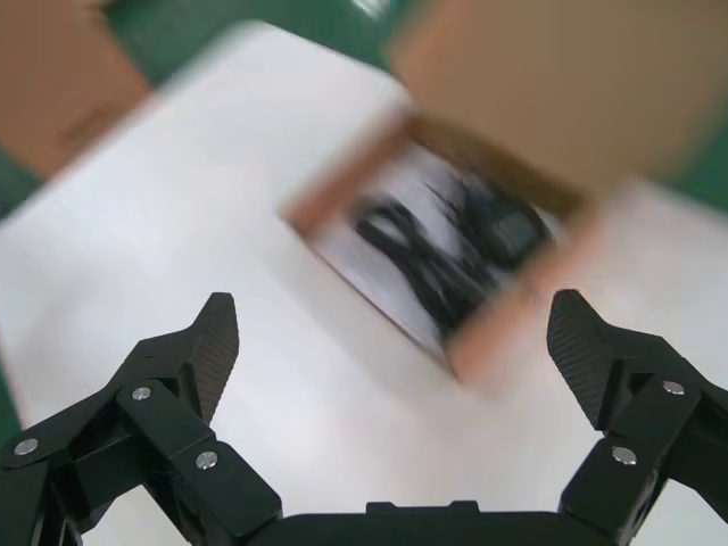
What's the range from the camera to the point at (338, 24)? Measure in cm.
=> 204.0 centimetres
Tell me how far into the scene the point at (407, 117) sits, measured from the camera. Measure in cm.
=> 53.4 centimetres
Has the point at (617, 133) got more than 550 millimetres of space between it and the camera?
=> no
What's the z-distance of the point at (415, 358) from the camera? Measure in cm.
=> 43.4 centimetres
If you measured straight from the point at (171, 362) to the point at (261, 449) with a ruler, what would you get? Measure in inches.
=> 14.4 inches
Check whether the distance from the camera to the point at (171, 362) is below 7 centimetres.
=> no
